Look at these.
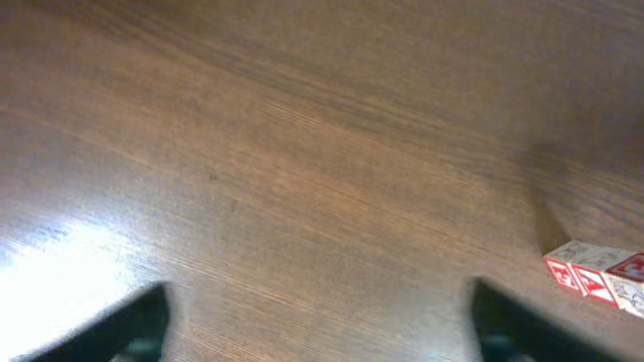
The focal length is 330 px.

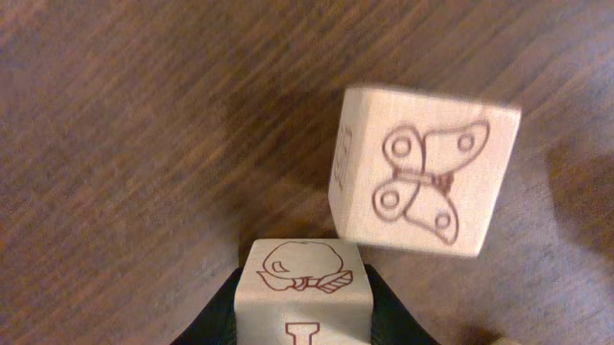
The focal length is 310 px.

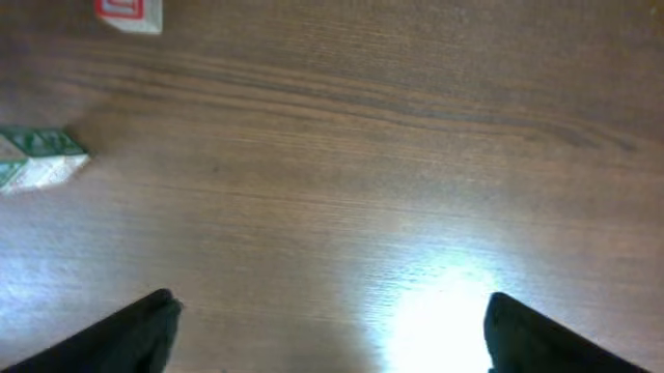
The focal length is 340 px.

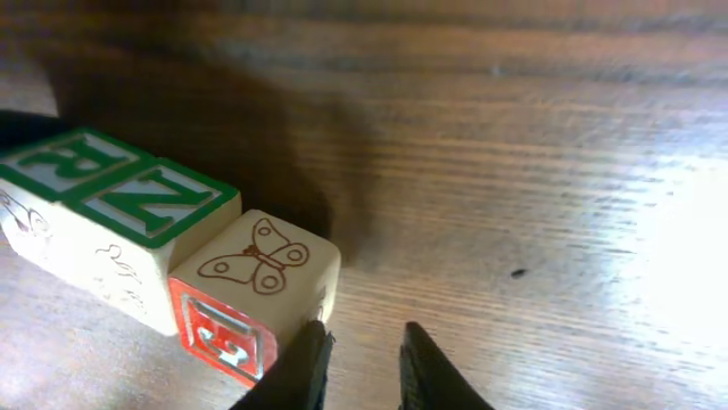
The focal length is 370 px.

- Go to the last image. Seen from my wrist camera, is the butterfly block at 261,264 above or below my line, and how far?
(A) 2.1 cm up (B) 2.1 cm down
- (A) 2.1 cm up
